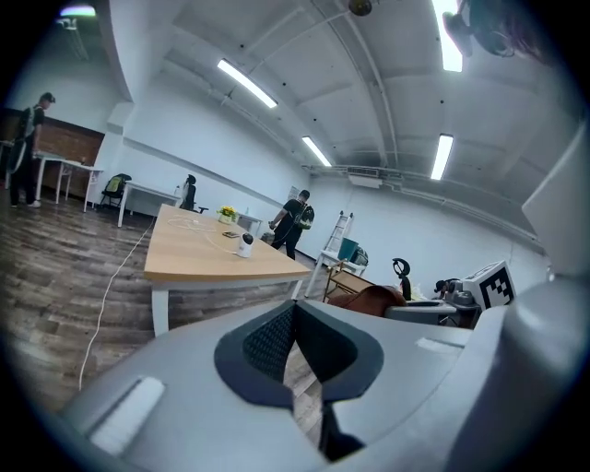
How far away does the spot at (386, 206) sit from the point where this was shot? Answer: 3.63 m
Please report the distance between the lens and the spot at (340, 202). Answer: 4.51 m
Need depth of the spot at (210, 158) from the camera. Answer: 2.74 m
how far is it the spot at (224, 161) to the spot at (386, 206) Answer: 4.57 m
